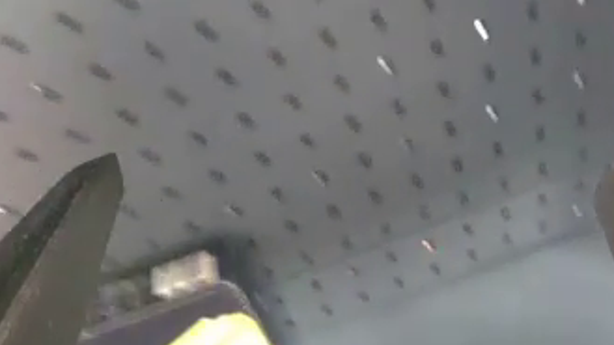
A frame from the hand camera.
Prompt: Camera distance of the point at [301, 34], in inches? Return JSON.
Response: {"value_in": 11.0}

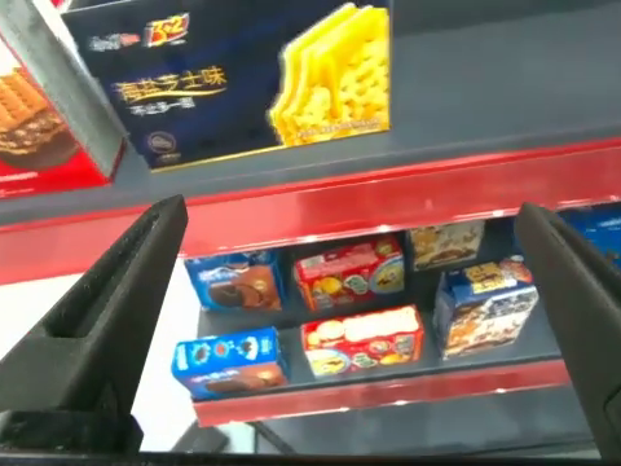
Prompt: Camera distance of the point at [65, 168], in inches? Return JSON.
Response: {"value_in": 10.2}

